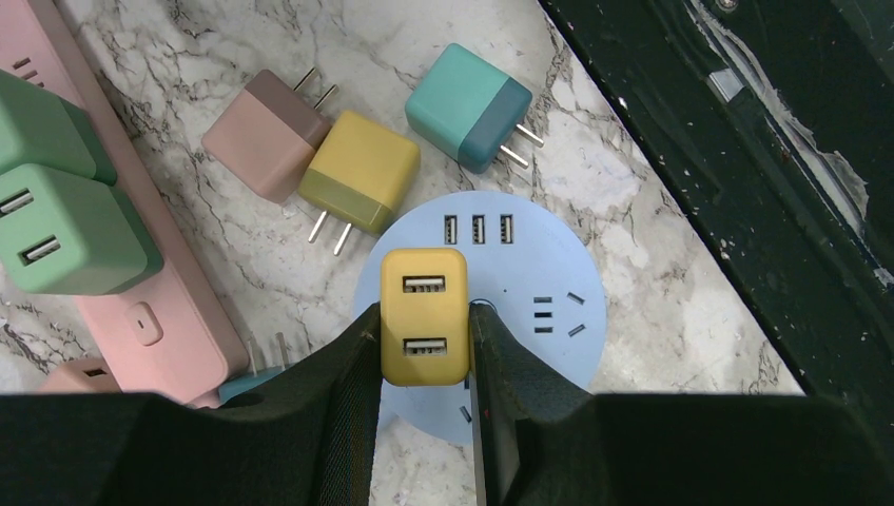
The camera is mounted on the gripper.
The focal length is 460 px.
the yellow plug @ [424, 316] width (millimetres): 25
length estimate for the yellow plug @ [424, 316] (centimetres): 3.9
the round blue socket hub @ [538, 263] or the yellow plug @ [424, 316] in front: yellow plug
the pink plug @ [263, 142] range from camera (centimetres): 19.9
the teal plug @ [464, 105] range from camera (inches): 7.9
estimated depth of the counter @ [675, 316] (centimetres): 22.5
